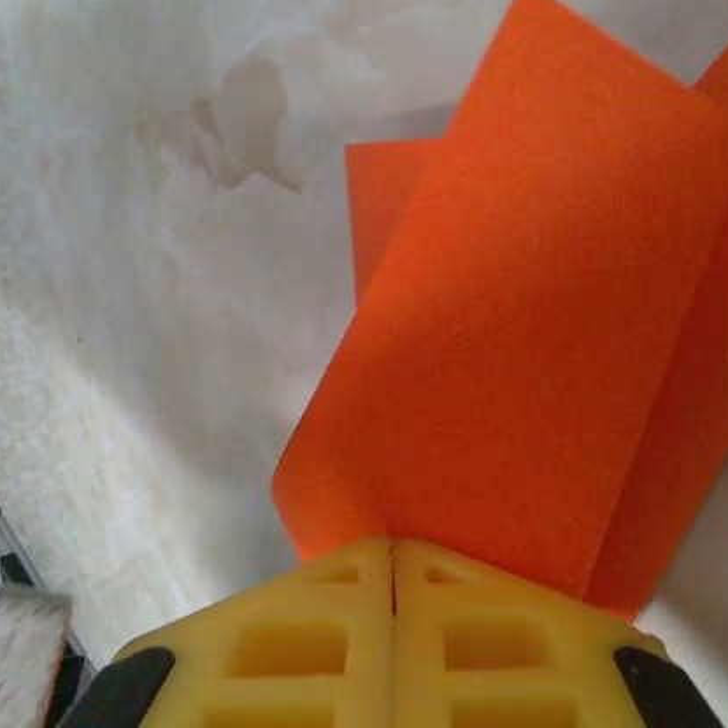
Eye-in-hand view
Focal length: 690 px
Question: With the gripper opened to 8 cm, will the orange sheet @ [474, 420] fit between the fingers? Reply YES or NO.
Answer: YES

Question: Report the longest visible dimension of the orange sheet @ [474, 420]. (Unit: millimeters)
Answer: 60 mm

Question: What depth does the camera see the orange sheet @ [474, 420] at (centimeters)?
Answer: 8 cm

